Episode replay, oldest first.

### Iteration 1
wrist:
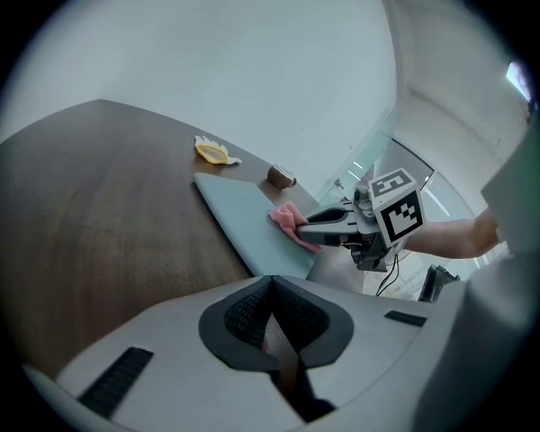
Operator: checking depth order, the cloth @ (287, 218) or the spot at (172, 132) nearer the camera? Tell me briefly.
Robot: Pretty sure it's the cloth @ (287, 218).

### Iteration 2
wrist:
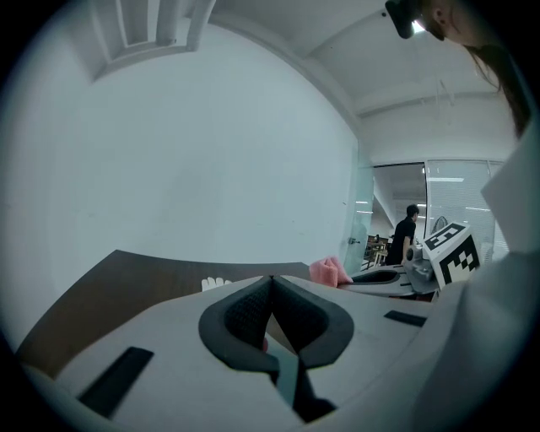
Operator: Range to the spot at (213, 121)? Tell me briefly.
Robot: Around 0.591 metres.
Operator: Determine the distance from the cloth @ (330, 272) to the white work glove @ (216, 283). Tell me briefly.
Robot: Roughly 0.464 metres in a straight line.
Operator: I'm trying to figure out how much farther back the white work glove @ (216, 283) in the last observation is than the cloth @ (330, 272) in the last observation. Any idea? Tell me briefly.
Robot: By about 0.296 metres.
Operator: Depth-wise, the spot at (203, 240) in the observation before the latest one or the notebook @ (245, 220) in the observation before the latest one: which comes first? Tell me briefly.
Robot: Going with the spot at (203, 240) in the observation before the latest one.
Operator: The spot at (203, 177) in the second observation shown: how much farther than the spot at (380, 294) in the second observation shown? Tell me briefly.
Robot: Estimated 0.494 metres.
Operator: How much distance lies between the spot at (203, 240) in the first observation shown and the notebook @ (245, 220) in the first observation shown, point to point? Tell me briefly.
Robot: That's roughly 0.069 metres.
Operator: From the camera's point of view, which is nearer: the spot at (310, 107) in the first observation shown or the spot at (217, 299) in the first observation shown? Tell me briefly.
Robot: The spot at (217, 299) in the first observation shown is in front.
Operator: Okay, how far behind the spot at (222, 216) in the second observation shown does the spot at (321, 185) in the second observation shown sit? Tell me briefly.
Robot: 0.478 metres.
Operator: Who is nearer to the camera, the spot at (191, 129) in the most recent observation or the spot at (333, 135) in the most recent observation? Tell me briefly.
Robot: It looks like the spot at (191, 129) in the most recent observation is nearer.
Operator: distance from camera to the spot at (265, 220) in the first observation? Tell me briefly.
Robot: The depth is 0.217 metres.
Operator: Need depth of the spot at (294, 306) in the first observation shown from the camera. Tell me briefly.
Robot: I'd estimate 0.074 metres.
